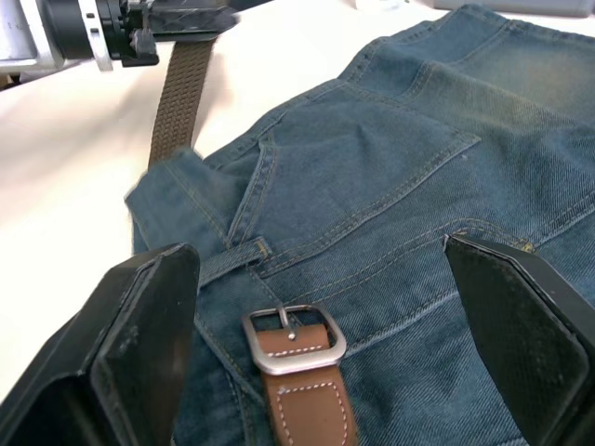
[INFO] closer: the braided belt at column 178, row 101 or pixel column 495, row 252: Pixel column 495, row 252.
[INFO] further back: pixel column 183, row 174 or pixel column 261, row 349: Pixel column 183, row 174.
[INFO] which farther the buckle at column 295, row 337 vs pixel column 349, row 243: Pixel column 349, row 243.
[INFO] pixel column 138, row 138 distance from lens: 13.7 inches.
